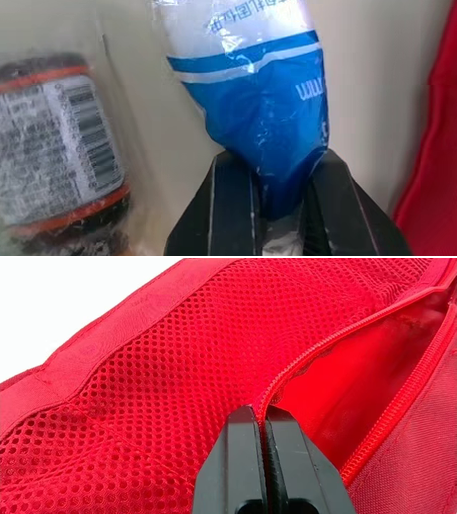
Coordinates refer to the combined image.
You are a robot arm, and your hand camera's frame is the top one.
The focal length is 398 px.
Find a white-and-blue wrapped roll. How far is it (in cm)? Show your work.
Location: (236, 11)
Endpoints: (169, 65), (307, 11)
Span in the image = sqrt((307 - 169)^2 + (65 - 11)^2) = 148 px
Physical span ≈ 3.0 cm
Depth = focal length * physical span / span in the image = 398 * 3.0 / 148 = 8.1 cm
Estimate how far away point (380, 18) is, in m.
0.104
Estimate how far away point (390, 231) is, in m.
0.066
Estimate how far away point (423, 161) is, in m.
0.109
